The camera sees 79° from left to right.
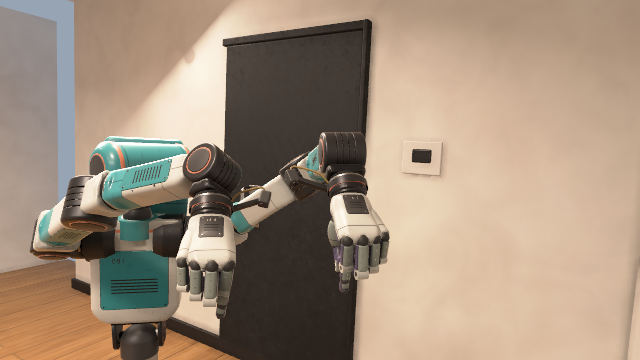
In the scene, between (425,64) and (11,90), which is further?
(11,90)

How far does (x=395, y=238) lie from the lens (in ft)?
6.83

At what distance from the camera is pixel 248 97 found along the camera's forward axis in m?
2.51

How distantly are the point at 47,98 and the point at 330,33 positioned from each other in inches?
146.10

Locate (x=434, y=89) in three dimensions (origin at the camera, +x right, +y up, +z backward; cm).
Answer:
(56.8, 44.9, -193.8)

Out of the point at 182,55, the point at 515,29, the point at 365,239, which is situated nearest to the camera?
the point at 365,239

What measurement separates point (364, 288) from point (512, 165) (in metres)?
1.01

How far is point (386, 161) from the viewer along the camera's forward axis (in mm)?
2087

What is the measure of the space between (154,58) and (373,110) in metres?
1.90

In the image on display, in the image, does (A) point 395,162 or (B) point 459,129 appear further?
(A) point 395,162

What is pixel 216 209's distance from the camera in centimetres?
57.6

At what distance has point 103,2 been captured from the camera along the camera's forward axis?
3.33m

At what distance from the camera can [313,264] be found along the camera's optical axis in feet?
7.60

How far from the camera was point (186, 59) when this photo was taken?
284.1 centimetres

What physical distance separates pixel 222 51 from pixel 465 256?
2000 millimetres

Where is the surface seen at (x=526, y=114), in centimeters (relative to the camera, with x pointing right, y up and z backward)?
(91.8, 29.1, -173.7)

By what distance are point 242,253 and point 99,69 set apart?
217.9 cm

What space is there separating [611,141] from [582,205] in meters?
0.28

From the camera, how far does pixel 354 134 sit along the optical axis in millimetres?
647

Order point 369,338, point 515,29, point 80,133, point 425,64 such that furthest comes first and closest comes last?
point 80,133
point 369,338
point 425,64
point 515,29

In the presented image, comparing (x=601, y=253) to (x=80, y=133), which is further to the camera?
(x=80, y=133)

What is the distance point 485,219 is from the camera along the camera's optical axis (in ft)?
6.06

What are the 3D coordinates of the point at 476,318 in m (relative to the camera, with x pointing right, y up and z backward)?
(0.757, -0.670, -1.889)
